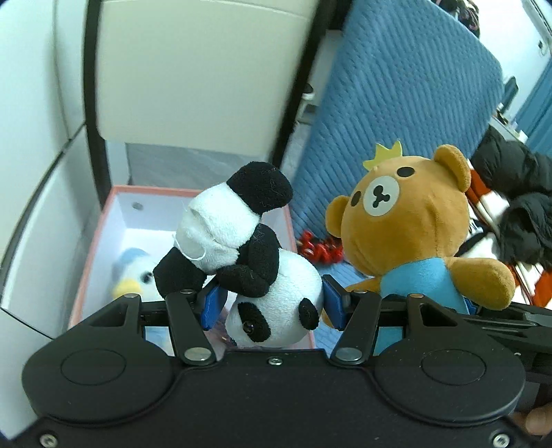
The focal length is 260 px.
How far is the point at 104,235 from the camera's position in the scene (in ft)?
1.154

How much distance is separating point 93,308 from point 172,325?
0.333m

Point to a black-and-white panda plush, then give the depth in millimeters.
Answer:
(266, 272), 130 millimeters

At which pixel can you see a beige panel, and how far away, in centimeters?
[193, 69], 31.2 centimeters

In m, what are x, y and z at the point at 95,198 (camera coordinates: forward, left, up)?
(0.582, 0.491, 0.053)

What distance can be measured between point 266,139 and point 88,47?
1.098 feet

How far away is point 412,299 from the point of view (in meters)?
0.086

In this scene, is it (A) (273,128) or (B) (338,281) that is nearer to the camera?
(A) (273,128)

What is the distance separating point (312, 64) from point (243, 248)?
306 millimetres

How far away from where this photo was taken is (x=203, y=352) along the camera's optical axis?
0.061 metres

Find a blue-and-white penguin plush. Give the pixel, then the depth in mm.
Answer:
[133,272], 308 mm

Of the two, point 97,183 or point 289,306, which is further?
point 97,183

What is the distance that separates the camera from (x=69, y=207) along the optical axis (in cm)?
43.7

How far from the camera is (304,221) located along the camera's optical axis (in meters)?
0.501

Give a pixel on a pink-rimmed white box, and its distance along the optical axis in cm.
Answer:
[104,221], 35.0 cm

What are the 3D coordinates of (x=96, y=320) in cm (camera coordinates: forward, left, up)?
(6.9, 6.3, -3.6)

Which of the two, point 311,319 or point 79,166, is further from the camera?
point 79,166

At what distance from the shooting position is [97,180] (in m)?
0.406

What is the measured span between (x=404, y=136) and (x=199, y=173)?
103.0 cm

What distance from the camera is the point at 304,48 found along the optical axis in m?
0.308

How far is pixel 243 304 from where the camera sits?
0.130 meters
